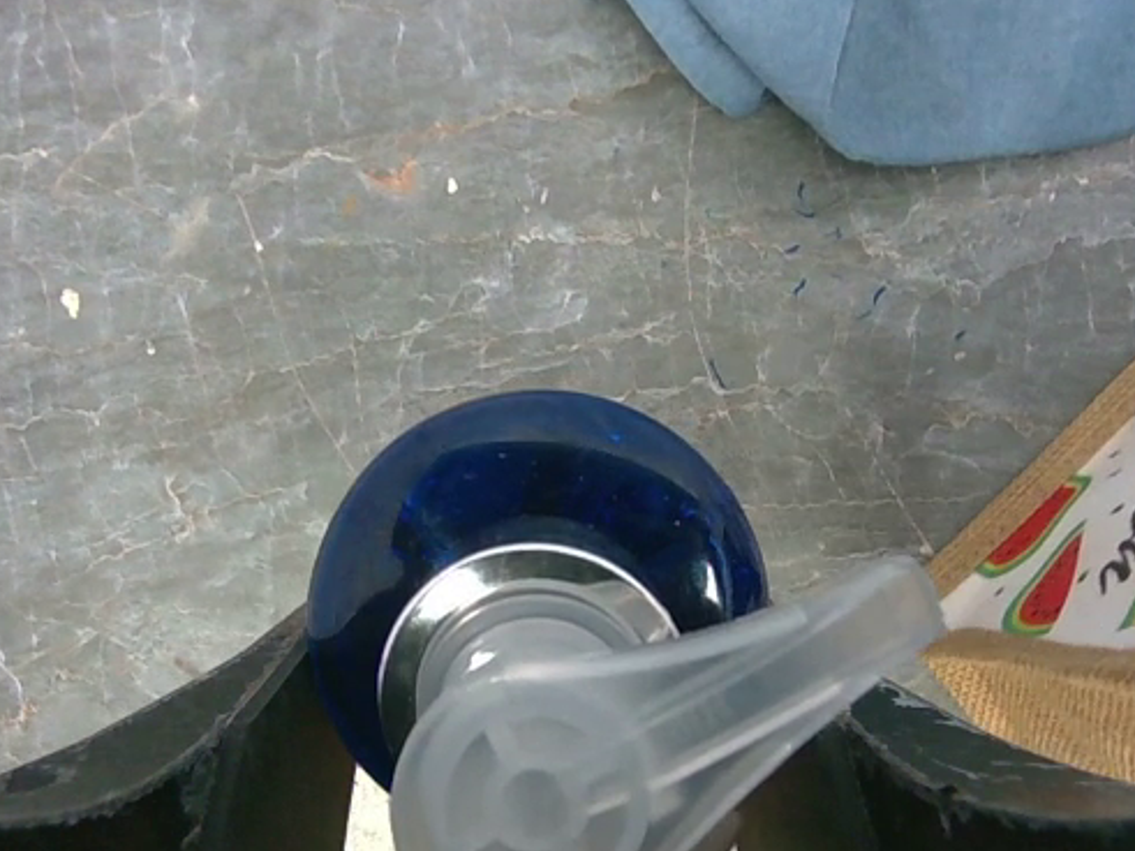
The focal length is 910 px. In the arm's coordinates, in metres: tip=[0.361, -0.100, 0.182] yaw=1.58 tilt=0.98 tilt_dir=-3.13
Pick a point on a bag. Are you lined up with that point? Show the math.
Bag: pixel (923, 47)
Going straight down, the gripper lands at: (541, 600)
Offset right in the picture ~ 0.123 m
Offset up in the picture ~ 0.174 m
Picture right, in the arm's axes = (cos(yaw), sin(yaw)) = (cos(1.58), sin(1.58)) = (-0.009, 1.000)
Picture up, in the arm's axes = (-sin(yaw), cos(yaw)) = (-1.000, -0.009)
Move = offset right * picture right + offset up * picture up = 0.123 * (-0.009, 1.000) + 0.174 * (-1.000, -0.009) = (-0.175, 0.121) m
Target = tip + move = (0.361, -0.100) + (-0.175, 0.121) = (0.186, 0.021) m
Distance to move = sqrt((-0.175)**2 + 0.121**2) = 0.213 m
Lined up (within 0.02 m)? 0.213 >= 0.02, so no
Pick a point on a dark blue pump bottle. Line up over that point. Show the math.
Dark blue pump bottle: pixel (579, 472)
Going straight down, the gripper lands at: (541, 600)
Offset right in the picture ~ 0.006 m
Offset up in the picture ~ 0.019 m
Picture right, in the arm's axes = (cos(yaw), sin(yaw)) = (cos(1.58), sin(1.58)) = (-0.009, 1.000)
Picture up, in the arm's axes = (-sin(yaw), cos(yaw)) = (-1.000, -0.009)
Move = offset right * picture right + offset up * picture up = 0.006 * (-0.009, 1.000) + 0.019 * (-1.000, -0.009) = (-0.019, 0.006) m
Target = tip + move = (0.361, -0.100) + (-0.019, 0.006) = (0.342, -0.094) m
Distance to move = sqrt((-0.019)**2 + 0.006**2) = 0.01992 m
Lined up before the move (within 0.02 m)? 0.01992 < 0.02, so yes
